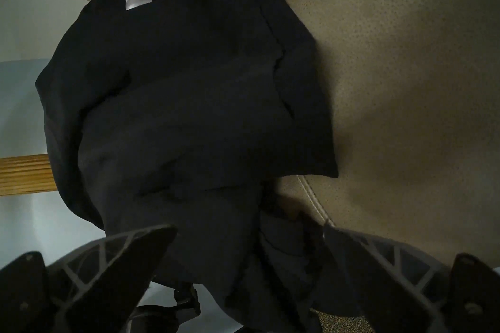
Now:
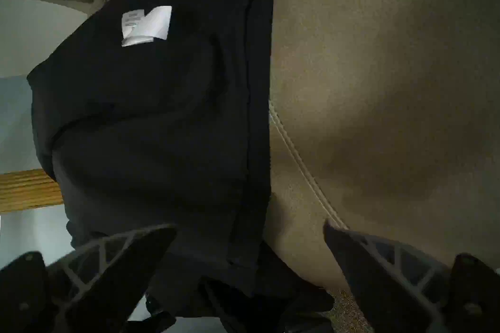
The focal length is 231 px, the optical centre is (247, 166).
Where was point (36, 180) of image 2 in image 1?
[34, 166]
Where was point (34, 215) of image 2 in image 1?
[31, 200]
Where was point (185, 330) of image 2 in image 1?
hidden
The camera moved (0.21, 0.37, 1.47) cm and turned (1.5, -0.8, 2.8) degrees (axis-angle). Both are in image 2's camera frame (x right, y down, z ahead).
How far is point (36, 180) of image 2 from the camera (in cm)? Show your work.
Same point in image 1: (34, 166)
Lens distortion: too large to triangulate
Depth ~ 58.8 cm
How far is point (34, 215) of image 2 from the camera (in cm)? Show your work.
Same point in image 1: (31, 200)
Lens distortion: too large to triangulate
Depth ~ 84.5 cm
